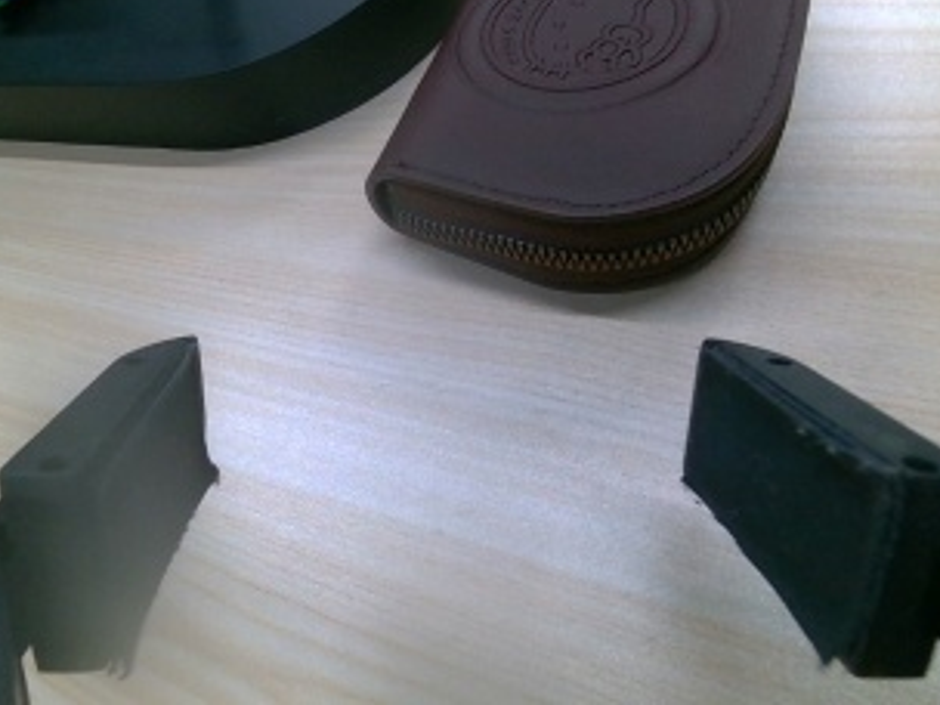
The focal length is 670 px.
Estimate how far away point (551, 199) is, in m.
0.14
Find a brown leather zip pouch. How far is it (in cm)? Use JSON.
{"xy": [576, 159], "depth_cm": 14.3}
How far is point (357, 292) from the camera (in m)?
0.17
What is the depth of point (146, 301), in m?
0.20
